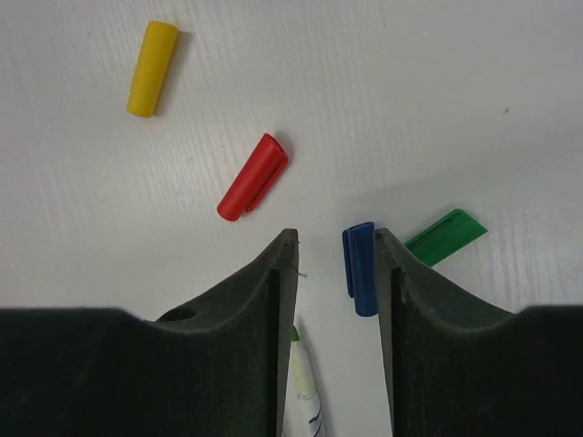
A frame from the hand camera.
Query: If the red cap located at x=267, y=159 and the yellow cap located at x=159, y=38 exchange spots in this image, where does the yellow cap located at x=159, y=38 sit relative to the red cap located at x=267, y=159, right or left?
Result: Right.
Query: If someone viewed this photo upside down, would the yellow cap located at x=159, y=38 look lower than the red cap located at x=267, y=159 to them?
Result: Yes.
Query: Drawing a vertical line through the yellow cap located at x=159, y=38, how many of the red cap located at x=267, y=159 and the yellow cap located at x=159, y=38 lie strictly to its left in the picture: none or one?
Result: None.
